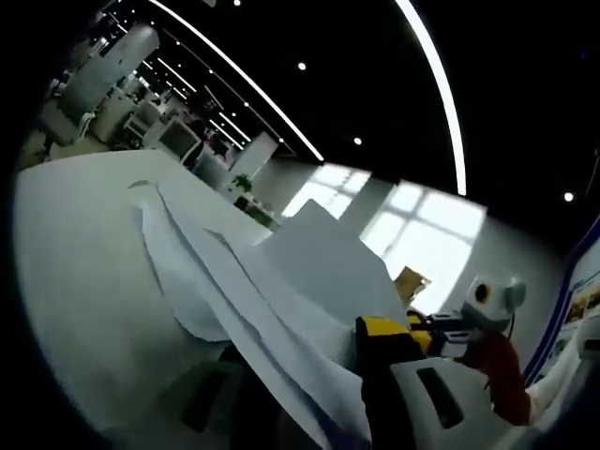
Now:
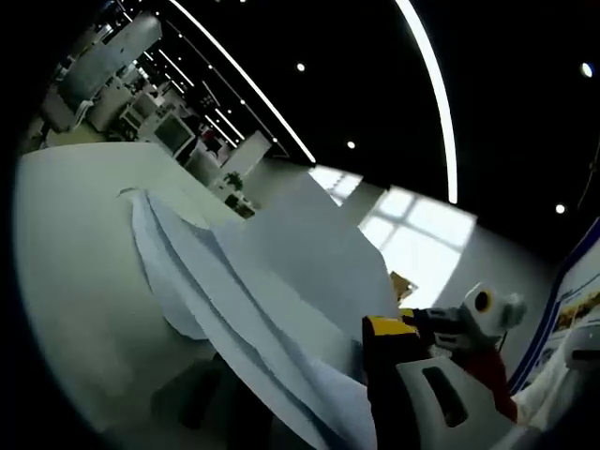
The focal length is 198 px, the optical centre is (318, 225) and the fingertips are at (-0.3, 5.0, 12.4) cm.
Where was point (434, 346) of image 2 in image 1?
[447, 342]
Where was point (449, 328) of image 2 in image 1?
[459, 326]
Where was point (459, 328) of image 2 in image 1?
[468, 323]
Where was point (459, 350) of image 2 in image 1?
[471, 342]
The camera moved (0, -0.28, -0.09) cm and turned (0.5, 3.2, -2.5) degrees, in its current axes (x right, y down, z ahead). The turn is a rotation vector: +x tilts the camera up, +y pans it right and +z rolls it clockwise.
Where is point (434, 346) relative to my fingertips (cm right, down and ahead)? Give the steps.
Match in image 1: (447, 342)
Lens distortion: too large to triangulate
Estimated depth ≈ 16.0 cm
Right of the camera ≈ 12.8 cm
Down from the camera ≈ 13.3 cm
From the fingertips = (right, down, depth) - fingertips = (12.8, 13.3, 16.0) - (-0.3, 5.0, 12.4) = (13.1, 8.3, 3.6) cm
Between the fingers? no
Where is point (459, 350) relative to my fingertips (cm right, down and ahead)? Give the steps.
Match in image 1: (471, 342)
Lens distortion: too large to triangulate
Estimated depth ≈ 15.1 cm
Right of the camera ≈ 16.5 cm
Down from the camera ≈ 14.5 cm
From the fingertips = (right, down, depth) - fingertips = (16.5, 14.5, 15.1) - (-0.3, 5.0, 12.4) = (16.8, 9.5, 2.7) cm
Between the fingers? no
